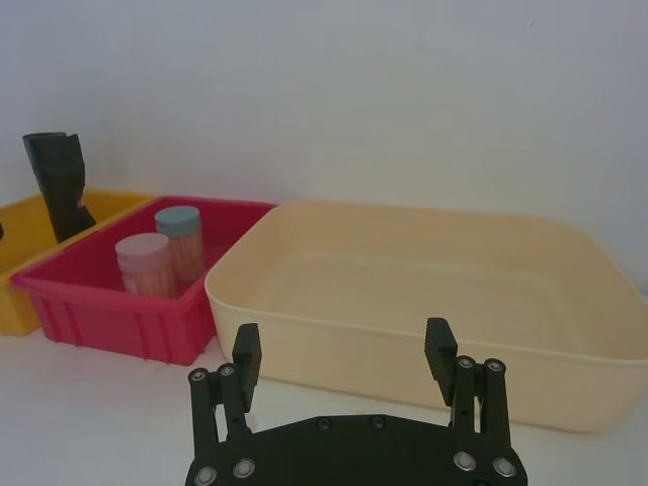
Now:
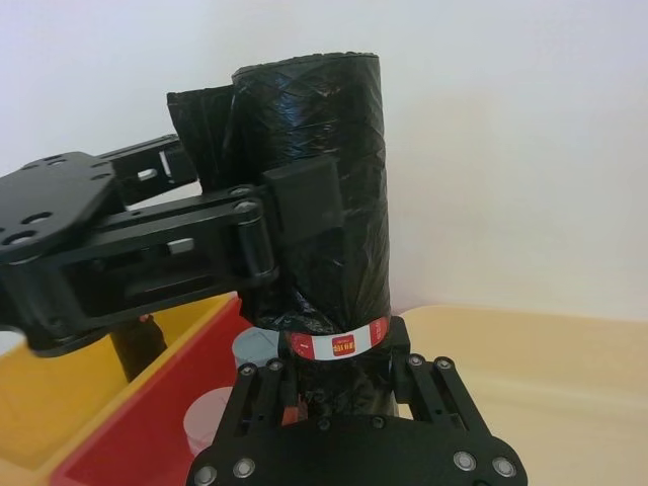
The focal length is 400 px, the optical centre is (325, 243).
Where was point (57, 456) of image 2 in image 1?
[16, 267]
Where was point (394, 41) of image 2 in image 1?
out of view
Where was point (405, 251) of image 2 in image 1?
[294, 157]
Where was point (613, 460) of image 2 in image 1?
[418, 290]
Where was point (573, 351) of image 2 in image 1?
[406, 229]
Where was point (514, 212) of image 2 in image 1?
[367, 125]
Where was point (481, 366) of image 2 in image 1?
[346, 243]
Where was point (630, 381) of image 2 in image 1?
[440, 248]
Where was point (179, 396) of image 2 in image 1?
[111, 254]
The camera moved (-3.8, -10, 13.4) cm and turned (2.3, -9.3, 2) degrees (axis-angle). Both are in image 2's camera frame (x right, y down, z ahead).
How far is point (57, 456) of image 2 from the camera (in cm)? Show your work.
Match in image 1: (16, 267)
Lens distortion: small
With the camera's turn undone = (16, 267) rotated by (-2.3, 9.3, -2) degrees = (109, 289)
Parallax in y = 289 - 456 = -167 px
Pixels from centre = 289 - 243 = 46 px
Depth = (focal length * move down - pixels from centre * move ahead) / parallax = (400 * (-10) - 46 * 13.4) / (-167) = (-4000 - 616.4) / (-167) = -4616.4 / (-167) = 27.6 cm
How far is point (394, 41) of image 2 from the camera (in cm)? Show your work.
Match in image 1: out of view, so can't triangulate
Depth by eye ≈ 30.5 cm
